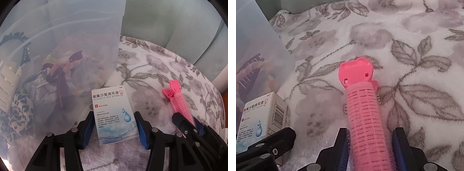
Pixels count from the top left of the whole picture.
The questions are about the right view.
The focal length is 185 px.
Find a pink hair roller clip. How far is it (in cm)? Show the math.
Pixel: (368, 134)
Edges: (350, 135), (385, 128)
Size in pixels = √((385 − 350)² + (135 − 128)²) = 36 px
Real size ≈ 2.3 cm
Depth = focal length × real size ÷ size in pixels = 185 × 2.3 ÷ 36 = 11.8 cm
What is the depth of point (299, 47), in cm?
25.8
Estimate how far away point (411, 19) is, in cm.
20.2
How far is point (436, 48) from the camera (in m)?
0.16
